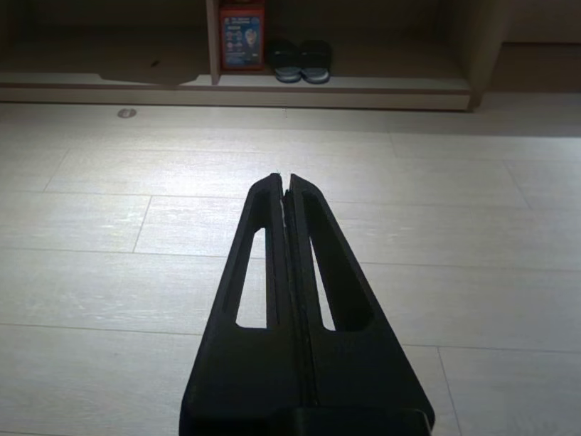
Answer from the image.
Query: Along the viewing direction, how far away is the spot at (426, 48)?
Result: 1.66 metres
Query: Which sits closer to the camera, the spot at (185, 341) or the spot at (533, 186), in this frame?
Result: the spot at (185, 341)
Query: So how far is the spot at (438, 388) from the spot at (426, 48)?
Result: 1.24 metres
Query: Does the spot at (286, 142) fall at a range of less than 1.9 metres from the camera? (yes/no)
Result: yes
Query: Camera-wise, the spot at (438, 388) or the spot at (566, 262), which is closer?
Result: the spot at (438, 388)
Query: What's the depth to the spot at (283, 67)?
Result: 1.46 metres
